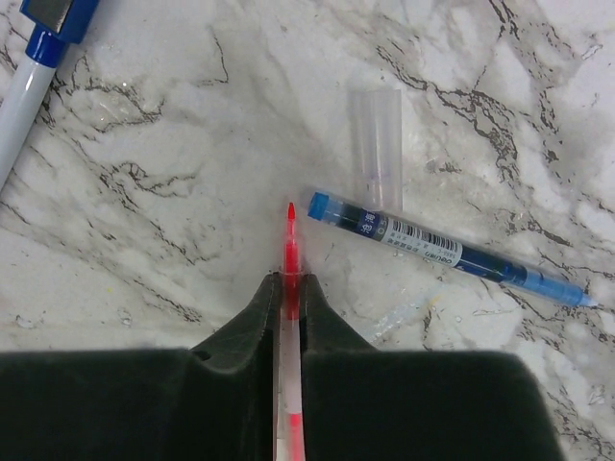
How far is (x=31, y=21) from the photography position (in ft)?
0.395

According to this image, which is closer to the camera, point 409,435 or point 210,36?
point 409,435

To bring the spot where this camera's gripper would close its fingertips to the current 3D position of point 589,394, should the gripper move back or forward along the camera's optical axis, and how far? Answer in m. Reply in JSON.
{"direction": "forward", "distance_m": 0.021}

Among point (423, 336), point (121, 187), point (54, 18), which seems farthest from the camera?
point (423, 336)

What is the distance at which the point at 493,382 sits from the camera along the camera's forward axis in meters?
0.031

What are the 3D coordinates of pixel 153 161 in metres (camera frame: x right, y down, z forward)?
(-0.057, -0.026, 0.136)

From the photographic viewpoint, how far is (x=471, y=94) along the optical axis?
0.126 m

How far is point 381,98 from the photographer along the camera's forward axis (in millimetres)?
127

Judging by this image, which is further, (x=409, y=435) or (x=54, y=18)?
(x=54, y=18)

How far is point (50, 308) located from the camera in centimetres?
15.8

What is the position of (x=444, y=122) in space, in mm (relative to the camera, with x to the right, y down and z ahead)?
(46, -38, 129)

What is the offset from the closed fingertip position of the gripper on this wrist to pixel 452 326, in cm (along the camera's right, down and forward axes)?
(6.5, 2.0, 0.9)

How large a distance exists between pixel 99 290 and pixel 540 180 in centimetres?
17.7

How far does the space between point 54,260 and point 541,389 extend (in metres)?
0.217

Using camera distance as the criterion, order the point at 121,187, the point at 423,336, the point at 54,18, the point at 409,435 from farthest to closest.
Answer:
the point at 423,336, the point at 121,187, the point at 54,18, the point at 409,435

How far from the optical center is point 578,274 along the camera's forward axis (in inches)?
5.85

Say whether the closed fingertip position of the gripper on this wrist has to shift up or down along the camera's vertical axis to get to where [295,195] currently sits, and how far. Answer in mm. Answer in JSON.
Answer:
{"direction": "up", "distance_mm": 33}

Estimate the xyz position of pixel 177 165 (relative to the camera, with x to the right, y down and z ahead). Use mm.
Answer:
(-48, -24, 136)

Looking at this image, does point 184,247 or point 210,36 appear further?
point 184,247

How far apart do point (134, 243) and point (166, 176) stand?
3.1 centimetres

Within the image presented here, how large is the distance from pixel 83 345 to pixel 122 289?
3.6cm

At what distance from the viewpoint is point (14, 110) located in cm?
12.4

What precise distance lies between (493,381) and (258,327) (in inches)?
2.59

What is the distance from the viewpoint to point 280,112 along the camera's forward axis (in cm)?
12.9

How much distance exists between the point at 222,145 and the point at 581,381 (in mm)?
185

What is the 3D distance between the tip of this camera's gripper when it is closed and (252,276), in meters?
0.018

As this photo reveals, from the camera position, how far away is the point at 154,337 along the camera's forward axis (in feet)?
0.532
